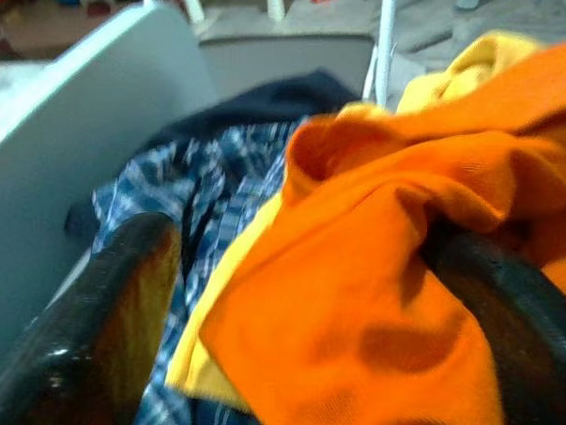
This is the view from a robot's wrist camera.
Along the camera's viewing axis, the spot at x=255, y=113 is 236 mm out.
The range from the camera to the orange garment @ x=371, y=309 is 77 mm.
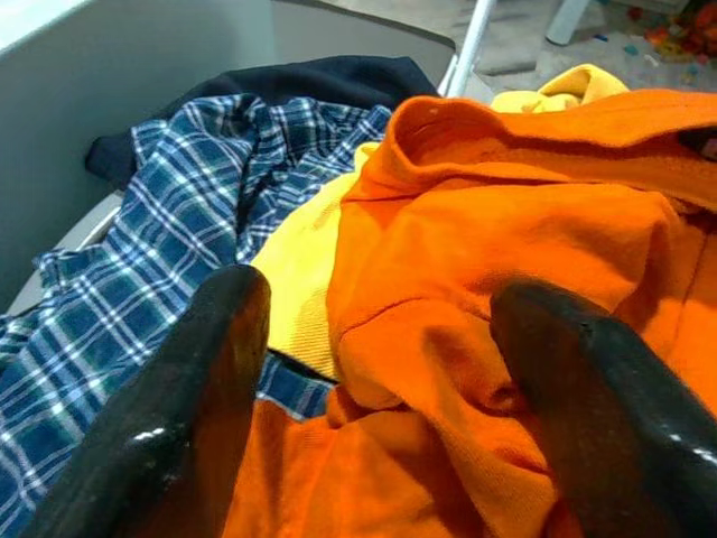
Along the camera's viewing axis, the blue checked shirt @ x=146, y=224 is 170 mm out.
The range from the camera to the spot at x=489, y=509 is 82 mm.
